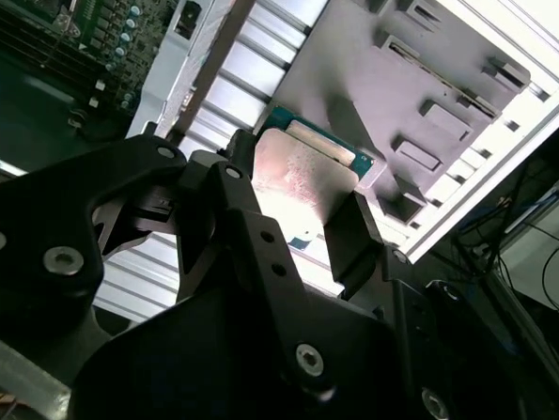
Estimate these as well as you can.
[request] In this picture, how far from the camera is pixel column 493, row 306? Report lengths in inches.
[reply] 43.6 in
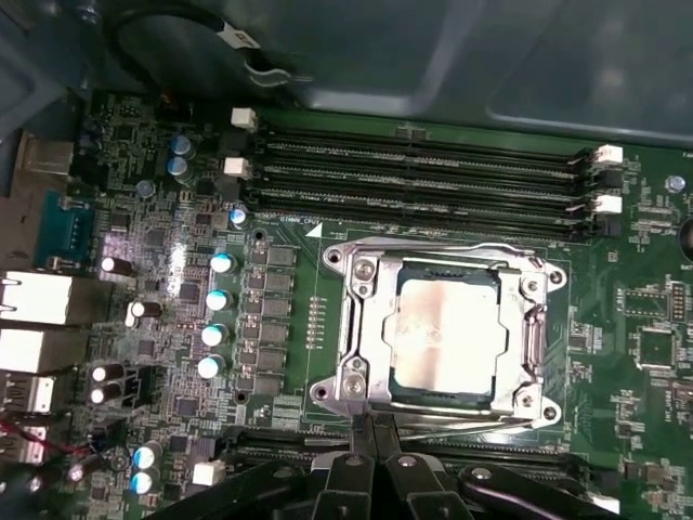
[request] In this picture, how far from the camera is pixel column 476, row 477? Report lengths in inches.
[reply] 4.0 in
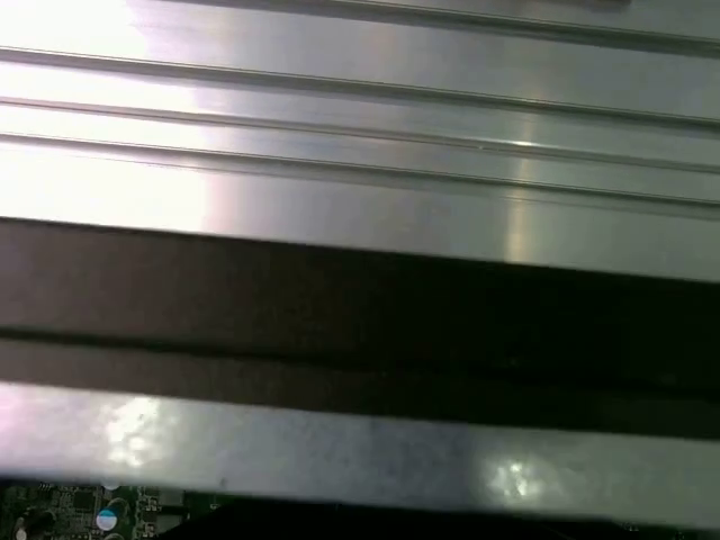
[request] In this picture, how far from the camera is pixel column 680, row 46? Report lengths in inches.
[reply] 8.4 in
